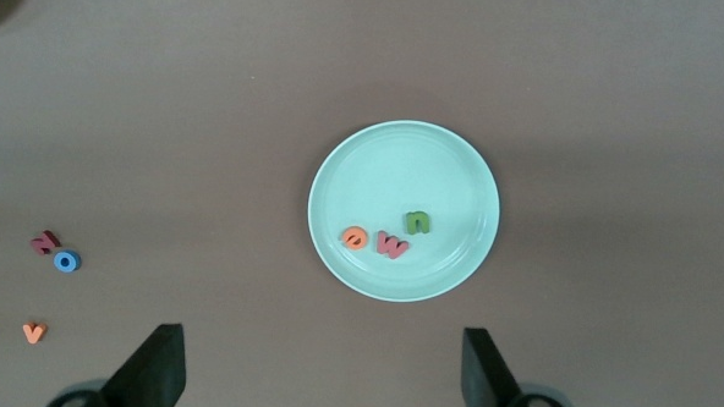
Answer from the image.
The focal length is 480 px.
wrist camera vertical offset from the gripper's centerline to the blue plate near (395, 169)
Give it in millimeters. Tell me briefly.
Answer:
17 mm up in the tool frame.
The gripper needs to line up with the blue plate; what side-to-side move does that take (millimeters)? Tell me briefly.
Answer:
Maybe 52 mm to the right.
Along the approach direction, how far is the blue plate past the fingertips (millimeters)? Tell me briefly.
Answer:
That'd be 338 mm.
